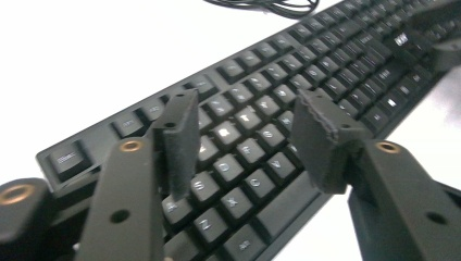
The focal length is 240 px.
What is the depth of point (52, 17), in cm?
21.3
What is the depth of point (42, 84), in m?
0.176
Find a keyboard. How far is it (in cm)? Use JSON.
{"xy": [254, 199], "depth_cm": 14.0}
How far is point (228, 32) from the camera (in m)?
0.237
